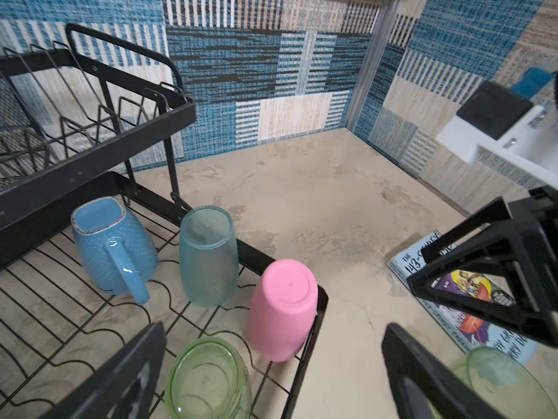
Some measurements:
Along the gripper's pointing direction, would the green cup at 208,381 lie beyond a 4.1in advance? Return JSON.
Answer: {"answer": false}
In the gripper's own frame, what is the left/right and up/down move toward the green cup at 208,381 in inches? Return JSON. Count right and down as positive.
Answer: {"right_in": -2.1, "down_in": 4.5}
